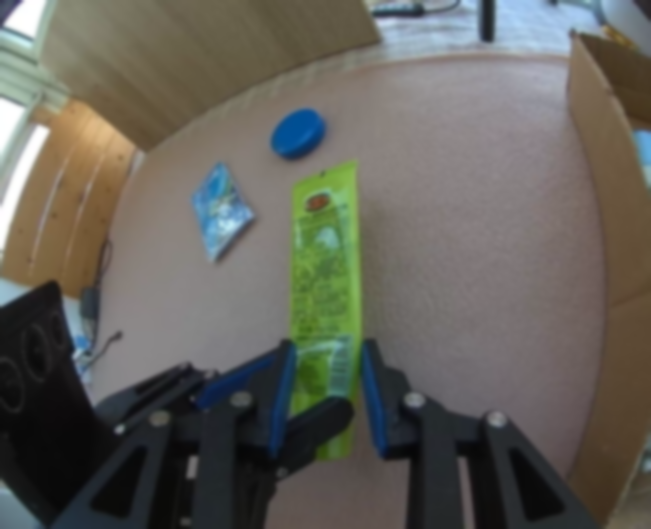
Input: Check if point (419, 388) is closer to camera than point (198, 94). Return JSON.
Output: {"estimate": true}
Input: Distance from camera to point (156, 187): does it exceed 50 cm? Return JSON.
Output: {"estimate": false}
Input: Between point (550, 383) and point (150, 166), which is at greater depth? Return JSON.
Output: {"estimate": "point (150, 166)"}
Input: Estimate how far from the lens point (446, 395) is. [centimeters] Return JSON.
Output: {"estimate_cm": 12.0}
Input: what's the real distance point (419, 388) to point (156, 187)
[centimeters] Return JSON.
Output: {"estimate_cm": 45.7}
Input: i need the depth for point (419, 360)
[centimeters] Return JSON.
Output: {"estimate_cm": 13.3}
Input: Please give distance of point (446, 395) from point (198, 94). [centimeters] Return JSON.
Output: {"estimate_cm": 46.7}
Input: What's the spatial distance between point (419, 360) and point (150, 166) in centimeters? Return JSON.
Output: {"estimate_cm": 56.0}
